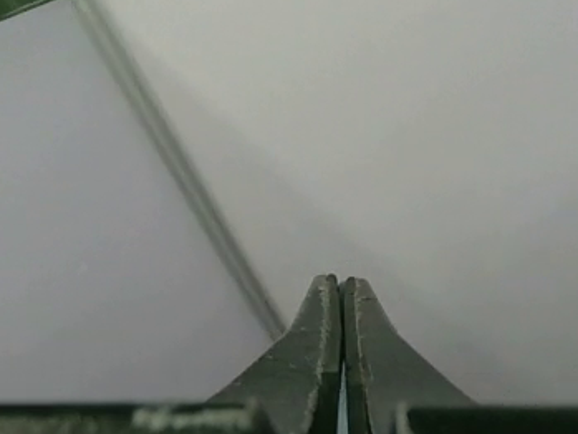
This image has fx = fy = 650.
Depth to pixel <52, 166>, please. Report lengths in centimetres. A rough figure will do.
96

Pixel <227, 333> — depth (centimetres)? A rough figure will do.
111

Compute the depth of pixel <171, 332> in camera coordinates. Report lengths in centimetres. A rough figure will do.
105

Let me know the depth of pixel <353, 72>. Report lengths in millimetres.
716

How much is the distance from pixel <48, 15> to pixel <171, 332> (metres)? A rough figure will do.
0.51

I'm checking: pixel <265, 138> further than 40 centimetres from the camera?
Yes.

